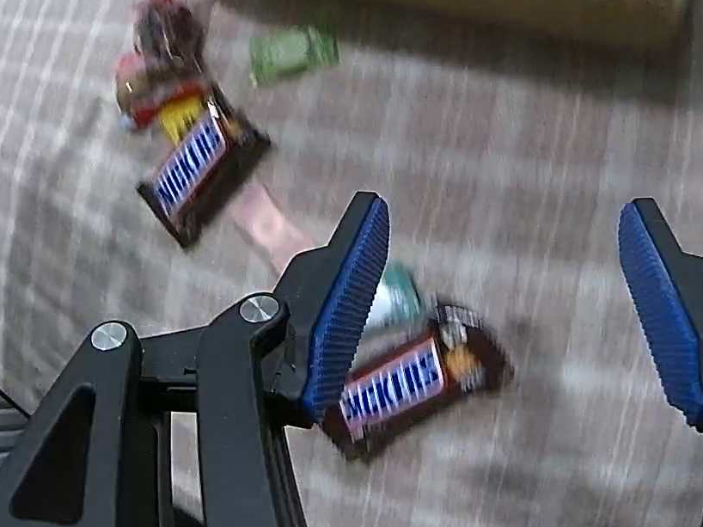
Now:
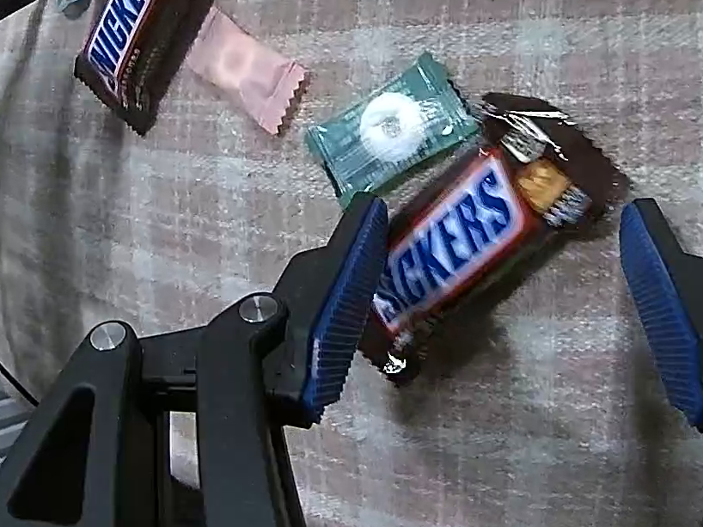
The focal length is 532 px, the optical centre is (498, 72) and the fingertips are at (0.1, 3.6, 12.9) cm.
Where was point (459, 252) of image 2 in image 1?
[403, 393]
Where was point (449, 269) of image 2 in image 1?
[395, 402]
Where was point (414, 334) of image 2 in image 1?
[365, 436]
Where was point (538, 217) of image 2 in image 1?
[454, 383]
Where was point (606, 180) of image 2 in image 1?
[500, 366]
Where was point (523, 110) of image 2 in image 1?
[454, 313]
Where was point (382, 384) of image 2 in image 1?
[338, 458]
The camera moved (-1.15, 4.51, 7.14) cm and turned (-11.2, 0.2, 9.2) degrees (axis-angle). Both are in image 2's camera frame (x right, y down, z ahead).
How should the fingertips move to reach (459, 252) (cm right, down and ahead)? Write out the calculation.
Same point in image 1: (403, 393)
Lens distortion: too large to triangulate
Estimated depth ≈ 11.6 cm
Right of the camera ≈ -0.9 cm
Down from the camera ≈ 4.1 cm
Offset = (right, down, depth) - fingertips = (-0.9, 4.1, 11.6) - (0.1, 3.6, 12.9) = (-1.0, 0.5, -1.3) cm
Between the fingers? yes
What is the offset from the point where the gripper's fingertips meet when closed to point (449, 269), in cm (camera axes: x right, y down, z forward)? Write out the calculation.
Same point in image 1: (395, 402)
Lens distortion: too large to triangulate
Estimated depth ≈ 11.6 cm
Right of the camera ≈ -1.1 cm
Down from the camera ≈ 4.5 cm
Offset = (right, down, depth) - fingertips = (-1.1, 4.5, 11.6) - (0.1, 3.6, 12.9) = (-1.2, 0.9, -1.3) cm
Between the fingers? yes
